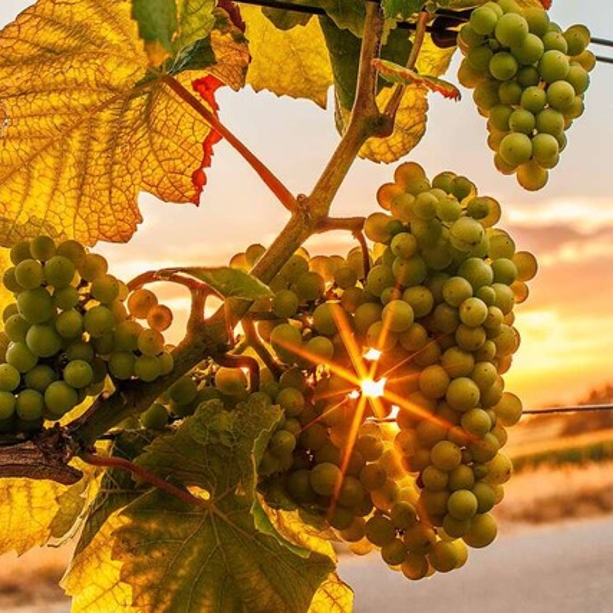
<question>In this photo, does the grape bunch at (401,371) lie less than 500 millimetres from the point the shot was taken from?</question>
<answer>no</answer>
<question>Let me know the depth of the surface at (478,388). Measure in mm. Roughly is fine.</question>
<answer>Depth: 721 millimetres.</answer>
<question>How far is the vine stem at (234,144) from where the picture was taken, in mm? Roughly is fine.</question>
<answer>About 751 millimetres from the camera.</answer>
<question>Distance of the surface at (473,39) from the lens, in mm? Roughly is fine.</question>
<answer>Approximately 735 millimetres.</answer>
<question>How far into the scene is the surface at (45,193), counting from the camera, in mm? Roughly is fine.</question>
<answer>775 millimetres from the camera.</answer>
